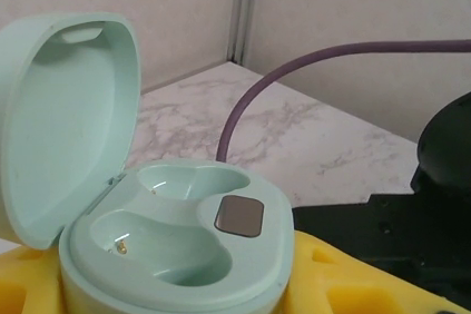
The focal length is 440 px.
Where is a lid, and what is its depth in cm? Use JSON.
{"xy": [49, 110], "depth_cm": 9.3}
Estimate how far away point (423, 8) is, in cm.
70.1
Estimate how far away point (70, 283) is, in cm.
7.1
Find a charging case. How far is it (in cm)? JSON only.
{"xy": [176, 247], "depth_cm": 8.2}
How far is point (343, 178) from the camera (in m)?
0.62
